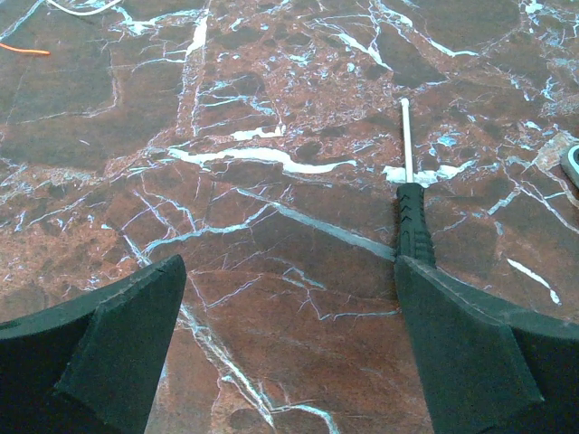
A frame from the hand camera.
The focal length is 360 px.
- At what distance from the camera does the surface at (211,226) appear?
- Estimated at 21.7 cm.
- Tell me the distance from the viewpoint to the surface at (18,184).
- Estimated at 24.1 cm.
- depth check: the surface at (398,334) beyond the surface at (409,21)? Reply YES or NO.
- NO
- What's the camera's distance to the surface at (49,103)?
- About 27.0 cm.
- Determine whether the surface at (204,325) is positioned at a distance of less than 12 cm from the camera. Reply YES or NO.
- NO
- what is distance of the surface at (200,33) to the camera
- I'd estimate 28.9 cm.
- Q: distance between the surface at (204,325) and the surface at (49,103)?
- Roughly 21.7 cm.
